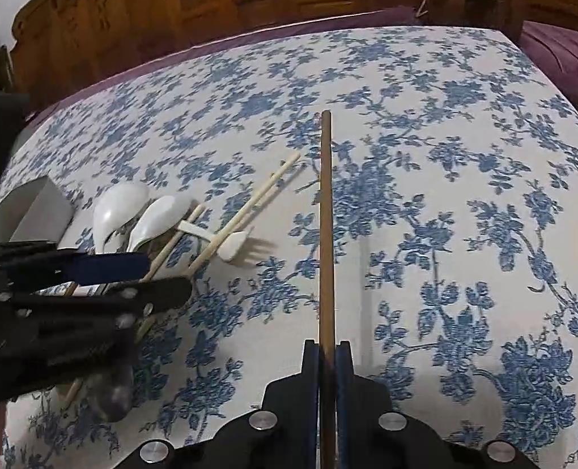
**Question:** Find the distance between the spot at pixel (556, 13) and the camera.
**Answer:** 76.7 cm

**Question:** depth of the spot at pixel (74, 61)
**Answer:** 134.0 cm

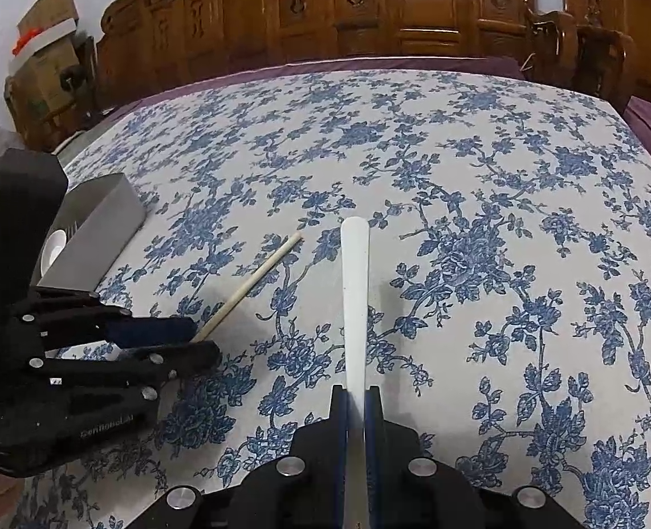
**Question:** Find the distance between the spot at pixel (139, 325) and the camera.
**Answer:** 17.8 cm

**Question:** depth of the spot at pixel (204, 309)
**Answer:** 23.5 cm

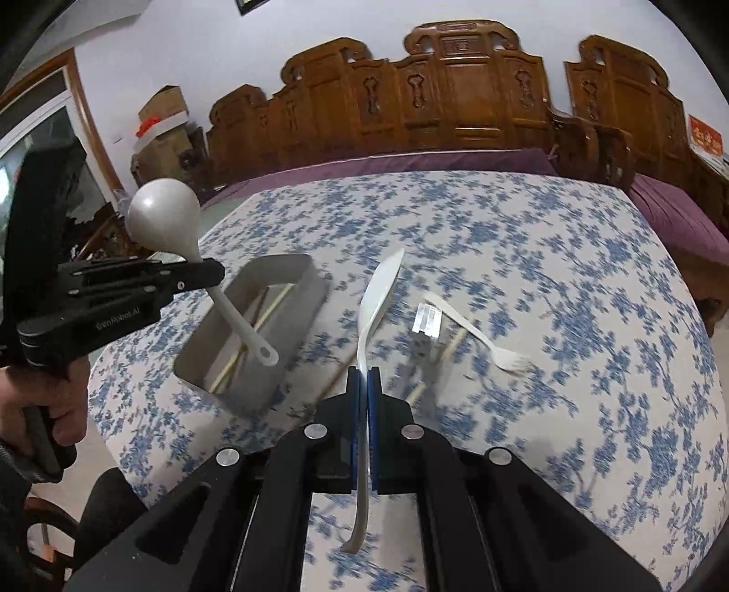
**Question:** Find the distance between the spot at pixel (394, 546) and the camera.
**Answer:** 15.3 cm

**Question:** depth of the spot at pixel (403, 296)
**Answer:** 33.8 cm

